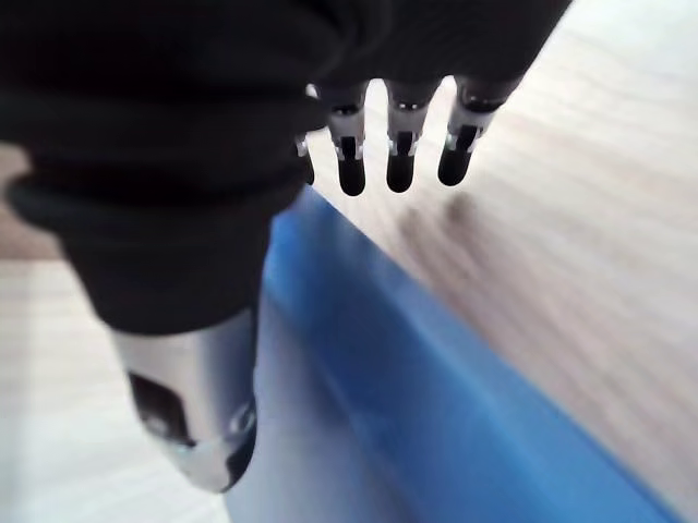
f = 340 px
Let me check the distance from the spot at pixel (430, 46) to the spot at pixel (489, 65). In cm, please.
1.8 centimetres
i need the depth for the spot at pixel (610, 307)
In cm, please.
11.5 centimetres
Would you say the spot at pixel (243, 231) sits under 15 centimetres away from the camera?
yes
What distance is the spot at pixel (635, 85) from the camera at? In cm, please.
12.6 centimetres
In this picture, how far from the camera is the spot at pixel (489, 65)? In cm, please.
7.9 centimetres
Please tell me the depth of the spot at pixel (430, 46) as seen from the camera. In cm, please.
7.0 centimetres
So how far is the spot at pixel (243, 231) from the spot at pixel (635, 85)? In cm, please.
15.7 centimetres
